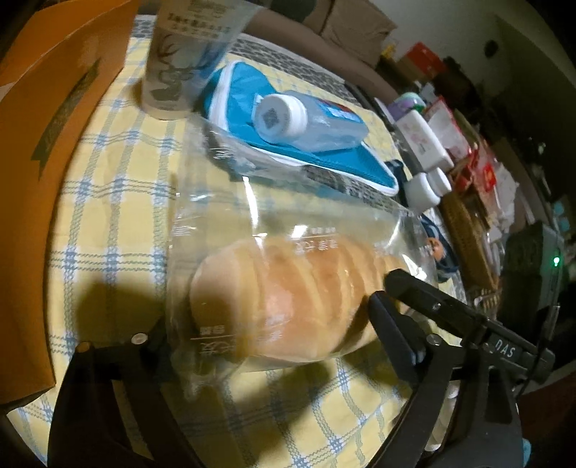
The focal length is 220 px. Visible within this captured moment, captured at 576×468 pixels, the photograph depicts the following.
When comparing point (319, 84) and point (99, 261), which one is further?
point (319, 84)

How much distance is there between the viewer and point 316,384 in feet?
0.426

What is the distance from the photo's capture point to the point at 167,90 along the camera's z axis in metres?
0.130

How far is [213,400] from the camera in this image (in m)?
0.094

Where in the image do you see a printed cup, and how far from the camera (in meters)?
[176,72], 0.117 meters

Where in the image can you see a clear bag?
[288, 288]

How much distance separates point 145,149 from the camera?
0.134 meters

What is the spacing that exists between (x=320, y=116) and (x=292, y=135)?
32 millimetres

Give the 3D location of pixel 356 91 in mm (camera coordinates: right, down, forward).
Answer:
(184, -371, 481)

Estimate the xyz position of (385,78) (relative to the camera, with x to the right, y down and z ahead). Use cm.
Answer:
(74.2, -114.8, 124.6)

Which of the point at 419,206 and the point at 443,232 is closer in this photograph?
the point at 419,206

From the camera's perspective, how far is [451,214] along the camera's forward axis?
0.377 meters

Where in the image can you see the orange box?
[43, 143]

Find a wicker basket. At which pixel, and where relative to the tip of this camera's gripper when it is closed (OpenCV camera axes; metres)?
[468, 234], offset (0.361, -0.030, 0.201)

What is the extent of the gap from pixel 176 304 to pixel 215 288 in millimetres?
20

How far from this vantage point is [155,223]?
12.1 centimetres

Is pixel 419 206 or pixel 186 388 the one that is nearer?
pixel 186 388

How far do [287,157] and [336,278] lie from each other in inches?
4.20

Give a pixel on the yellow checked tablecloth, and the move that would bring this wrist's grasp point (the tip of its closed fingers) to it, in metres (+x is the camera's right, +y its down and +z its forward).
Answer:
(108, 223), offset (-0.107, -0.040, -0.028)

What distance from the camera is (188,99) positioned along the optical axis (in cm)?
14.8

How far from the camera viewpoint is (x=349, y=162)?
0.805 feet

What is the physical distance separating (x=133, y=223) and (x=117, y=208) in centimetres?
1.6
